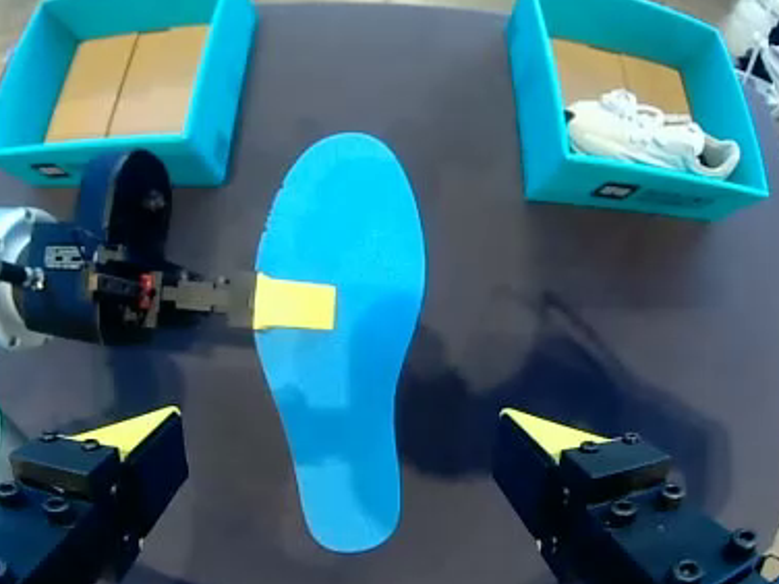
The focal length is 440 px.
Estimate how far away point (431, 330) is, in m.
0.52
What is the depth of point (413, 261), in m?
0.22
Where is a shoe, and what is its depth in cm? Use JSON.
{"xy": [614, 127], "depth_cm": 48.2}
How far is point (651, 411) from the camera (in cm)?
47.9
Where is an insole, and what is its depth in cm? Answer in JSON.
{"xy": [342, 224], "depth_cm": 22.8}
